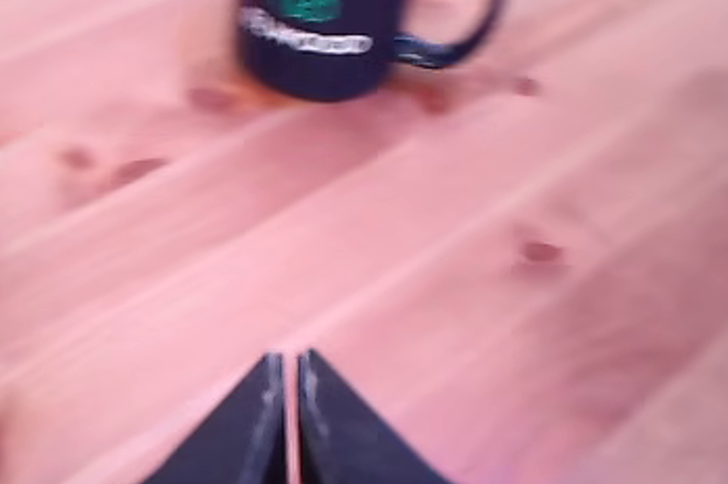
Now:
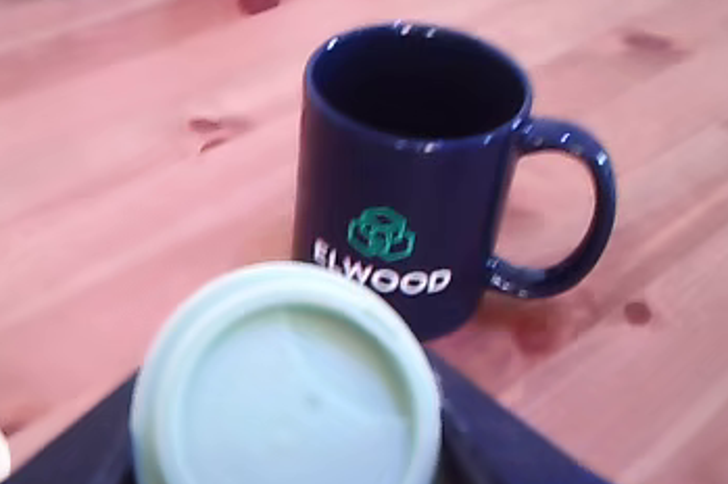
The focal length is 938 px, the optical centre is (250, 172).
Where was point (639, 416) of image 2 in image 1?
[515, 162]
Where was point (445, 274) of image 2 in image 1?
[361, 39]
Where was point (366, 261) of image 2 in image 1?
[292, 24]
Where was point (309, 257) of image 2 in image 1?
[246, 24]
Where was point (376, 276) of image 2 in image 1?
[302, 37]
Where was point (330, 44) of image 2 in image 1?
out of view
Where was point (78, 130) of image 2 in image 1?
out of view
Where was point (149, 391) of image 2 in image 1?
moved
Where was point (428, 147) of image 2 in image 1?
out of view
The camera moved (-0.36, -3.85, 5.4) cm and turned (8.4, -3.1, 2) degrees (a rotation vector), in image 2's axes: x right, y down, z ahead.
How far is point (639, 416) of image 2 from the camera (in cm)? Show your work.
In image 1: (515, 162)
Lens distortion: small
Without the rotation = (515, 162) rotated by (-8.4, 3.1, -2) degrees = (575, 291)
Disparity in y = 291 - 416 = -125 px
Pixels from centre = 291 - 172 = 119 px
Depth = (focal length · move down - pixels from centre · move ahead) / disparity = (938 · (-3.85) - 119 · 5.4) / (-125) = (-3611.3 - 642.6) / (-125) = -4253.9 / (-125) = 34.0 cm
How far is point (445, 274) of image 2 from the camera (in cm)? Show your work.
In image 1: (361, 39)
Lens distortion: small
Without the rotation = (361, 39) rotated by (-8.4, 3.1, -2) degrees = (409, 172)
Disparity in y = 172 - 274 = -102 px
Pixels from centre = 172 - 172 = 0 px
Depth = (focal length · move down - pixels from centre · move ahead) / disparity = (938 · (-3.85) - 0 · 5.4) / (-102) = (-3611.3 - 0) / (-102) = -3611.3 / (-102) = 35.4 cm
